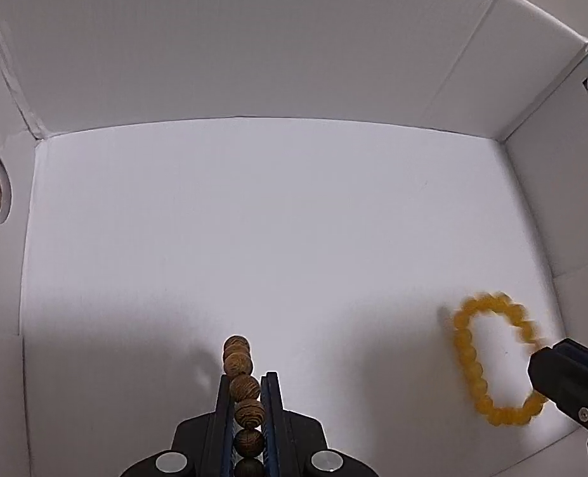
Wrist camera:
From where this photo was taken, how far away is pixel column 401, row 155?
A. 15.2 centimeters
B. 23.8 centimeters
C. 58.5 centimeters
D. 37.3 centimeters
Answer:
B. 23.8 centimeters
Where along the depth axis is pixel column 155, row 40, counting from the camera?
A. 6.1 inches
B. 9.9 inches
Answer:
A. 6.1 inches
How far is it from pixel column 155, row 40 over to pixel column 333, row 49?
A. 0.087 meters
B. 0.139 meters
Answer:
A. 0.087 meters
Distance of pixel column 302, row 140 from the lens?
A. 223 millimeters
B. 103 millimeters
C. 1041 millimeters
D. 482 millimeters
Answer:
A. 223 millimeters
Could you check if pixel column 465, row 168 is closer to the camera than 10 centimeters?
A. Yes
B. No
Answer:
B. No
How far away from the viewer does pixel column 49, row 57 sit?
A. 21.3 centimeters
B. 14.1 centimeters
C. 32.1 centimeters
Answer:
B. 14.1 centimeters
